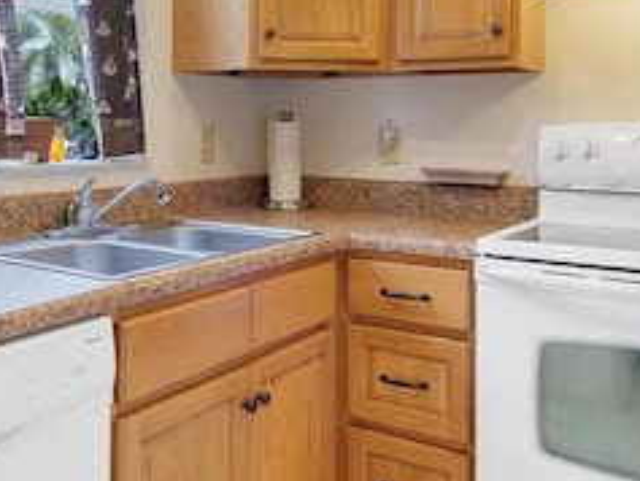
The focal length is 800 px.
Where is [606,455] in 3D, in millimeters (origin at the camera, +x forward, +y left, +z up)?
(2046, -612, -464)

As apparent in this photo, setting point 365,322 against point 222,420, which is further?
point 365,322

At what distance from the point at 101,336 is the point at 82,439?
175mm

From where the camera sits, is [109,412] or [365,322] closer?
[109,412]

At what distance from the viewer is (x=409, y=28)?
98.6 inches

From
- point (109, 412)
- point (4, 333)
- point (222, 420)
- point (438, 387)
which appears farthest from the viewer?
point (438, 387)

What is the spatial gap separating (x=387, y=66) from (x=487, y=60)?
0.29 meters

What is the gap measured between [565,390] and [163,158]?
1.31m

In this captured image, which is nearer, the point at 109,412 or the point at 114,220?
the point at 109,412

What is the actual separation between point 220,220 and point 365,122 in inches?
28.8

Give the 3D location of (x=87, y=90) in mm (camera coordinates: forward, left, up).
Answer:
(2354, 715, 459)

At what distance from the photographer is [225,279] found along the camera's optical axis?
1770 millimetres

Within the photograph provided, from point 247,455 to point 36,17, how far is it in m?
1.36

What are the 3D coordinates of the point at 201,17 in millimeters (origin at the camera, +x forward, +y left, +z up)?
(2495, 382, 717)

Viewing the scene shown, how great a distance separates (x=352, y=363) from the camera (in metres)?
2.32

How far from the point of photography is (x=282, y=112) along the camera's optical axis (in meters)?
3.02

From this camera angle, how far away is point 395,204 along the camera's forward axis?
287 centimetres

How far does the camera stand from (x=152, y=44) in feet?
8.15

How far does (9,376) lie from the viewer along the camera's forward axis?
3.91 feet

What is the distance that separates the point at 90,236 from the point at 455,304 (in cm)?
95

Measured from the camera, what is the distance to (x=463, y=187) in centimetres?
277

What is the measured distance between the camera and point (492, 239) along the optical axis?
208 centimetres

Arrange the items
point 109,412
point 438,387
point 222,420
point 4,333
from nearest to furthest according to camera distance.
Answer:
point 4,333
point 109,412
point 222,420
point 438,387
